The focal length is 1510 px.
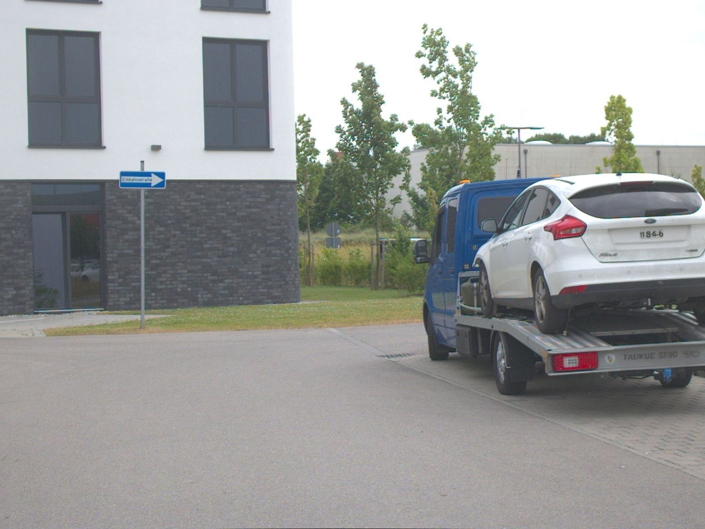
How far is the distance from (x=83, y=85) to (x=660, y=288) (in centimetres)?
2218

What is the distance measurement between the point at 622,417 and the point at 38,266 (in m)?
21.2

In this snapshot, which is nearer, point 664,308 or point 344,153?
point 664,308

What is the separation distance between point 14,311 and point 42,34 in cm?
599

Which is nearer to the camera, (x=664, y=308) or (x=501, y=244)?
(x=664, y=308)

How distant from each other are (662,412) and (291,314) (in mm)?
16488

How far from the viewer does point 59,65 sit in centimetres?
3304

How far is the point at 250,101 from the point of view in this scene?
1376 inches

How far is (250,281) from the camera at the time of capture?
34811mm

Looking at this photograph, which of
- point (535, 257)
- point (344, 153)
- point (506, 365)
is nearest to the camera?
point (535, 257)

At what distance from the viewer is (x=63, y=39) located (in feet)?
109

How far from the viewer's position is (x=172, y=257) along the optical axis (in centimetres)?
3392

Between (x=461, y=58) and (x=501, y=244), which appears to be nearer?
(x=501, y=244)

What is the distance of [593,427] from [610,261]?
5.02ft

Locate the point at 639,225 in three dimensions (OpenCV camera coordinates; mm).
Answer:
(2533, -343, 13364)

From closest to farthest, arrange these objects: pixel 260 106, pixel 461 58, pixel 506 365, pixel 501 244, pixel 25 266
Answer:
1. pixel 506 365
2. pixel 501 244
3. pixel 25 266
4. pixel 260 106
5. pixel 461 58

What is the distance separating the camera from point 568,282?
44.5ft

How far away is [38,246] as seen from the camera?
32423mm

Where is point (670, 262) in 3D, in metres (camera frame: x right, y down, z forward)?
(2.82, -0.02, 13.41)

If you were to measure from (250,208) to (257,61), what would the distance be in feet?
11.5

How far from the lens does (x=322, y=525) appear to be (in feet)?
27.2

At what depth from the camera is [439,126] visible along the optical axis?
38.7 meters

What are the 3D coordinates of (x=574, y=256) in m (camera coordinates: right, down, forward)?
(1.98, -0.07, 13.50)
